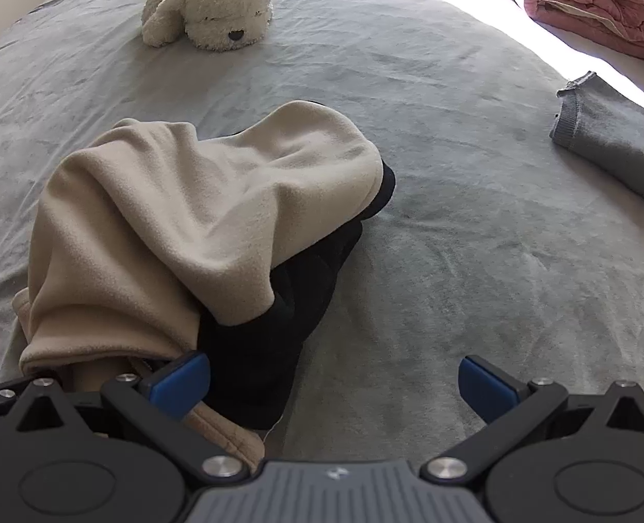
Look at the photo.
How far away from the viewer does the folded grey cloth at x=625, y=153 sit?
About 30.5 cm.
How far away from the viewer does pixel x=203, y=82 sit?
About 39.9 cm.
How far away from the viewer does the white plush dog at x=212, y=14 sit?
About 41.4 cm.
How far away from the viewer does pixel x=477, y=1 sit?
About 67.2 cm.
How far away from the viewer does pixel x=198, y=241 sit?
About 16.5 cm.
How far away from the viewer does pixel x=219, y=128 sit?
About 34.7 cm.
